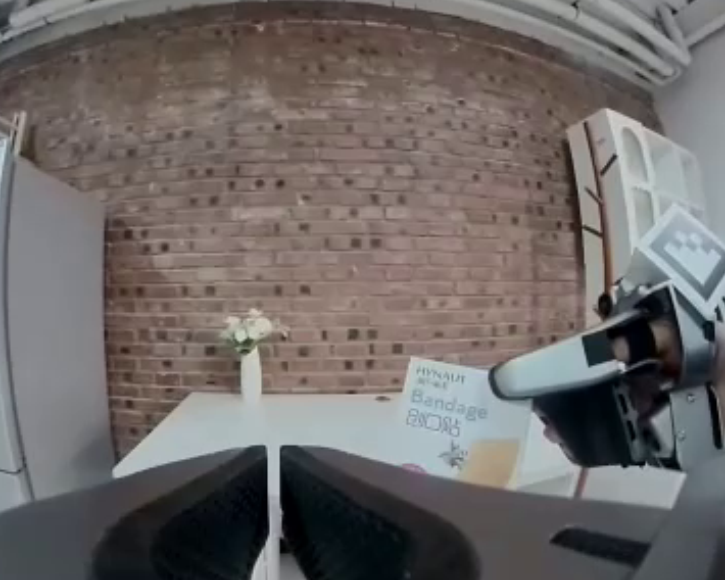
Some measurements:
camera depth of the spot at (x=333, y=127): 122.0 centimeters
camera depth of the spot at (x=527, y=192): 145.6 centimeters
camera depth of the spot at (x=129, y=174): 99.8 centimeters
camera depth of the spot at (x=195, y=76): 107.3 centimeters
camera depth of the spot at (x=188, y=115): 106.6 centimeters
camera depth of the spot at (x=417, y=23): 135.7 centimeters
